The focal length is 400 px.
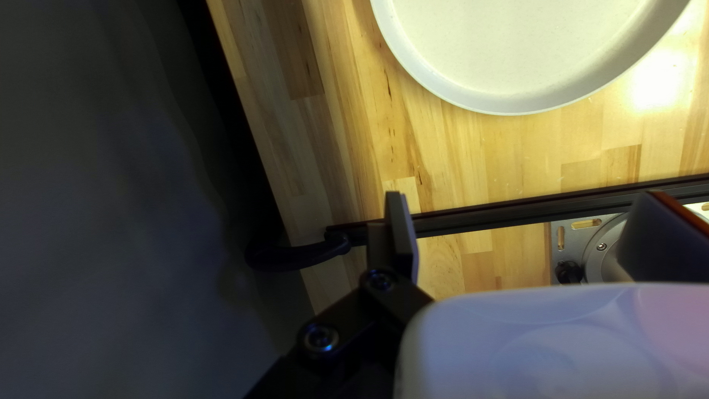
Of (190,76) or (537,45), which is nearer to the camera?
(537,45)

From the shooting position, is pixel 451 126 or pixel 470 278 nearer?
pixel 451 126

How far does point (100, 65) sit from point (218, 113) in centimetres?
16.7

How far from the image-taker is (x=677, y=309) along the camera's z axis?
0.242 ft

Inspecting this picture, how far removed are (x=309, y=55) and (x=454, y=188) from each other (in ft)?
0.632

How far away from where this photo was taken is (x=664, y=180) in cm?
37.7

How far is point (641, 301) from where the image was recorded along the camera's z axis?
0.076m

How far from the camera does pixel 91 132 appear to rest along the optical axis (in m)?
0.336

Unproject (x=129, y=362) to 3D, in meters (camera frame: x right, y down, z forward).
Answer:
(-0.193, 0.133, 0.339)

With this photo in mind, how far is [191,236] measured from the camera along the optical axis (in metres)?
0.437

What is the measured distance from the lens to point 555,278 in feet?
1.454

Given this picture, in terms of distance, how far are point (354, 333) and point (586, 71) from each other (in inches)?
13.56

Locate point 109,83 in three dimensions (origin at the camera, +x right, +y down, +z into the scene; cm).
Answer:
(-22.4, -11.5, 36.1)

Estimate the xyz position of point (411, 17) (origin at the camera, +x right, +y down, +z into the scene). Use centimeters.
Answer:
(4.9, -16.2, 33.4)

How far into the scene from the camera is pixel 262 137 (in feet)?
1.326

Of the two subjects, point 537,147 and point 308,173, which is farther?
point 308,173

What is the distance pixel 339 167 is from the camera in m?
0.411

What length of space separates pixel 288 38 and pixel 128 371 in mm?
323

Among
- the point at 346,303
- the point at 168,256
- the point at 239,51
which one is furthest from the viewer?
the point at 168,256

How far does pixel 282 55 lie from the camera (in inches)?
14.33

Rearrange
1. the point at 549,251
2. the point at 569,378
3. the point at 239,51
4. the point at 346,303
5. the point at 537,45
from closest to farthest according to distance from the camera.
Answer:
the point at 569,378, the point at 346,303, the point at 537,45, the point at 239,51, the point at 549,251

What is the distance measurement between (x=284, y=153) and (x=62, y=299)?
0.224 meters

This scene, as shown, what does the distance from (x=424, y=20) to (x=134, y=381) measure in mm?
397
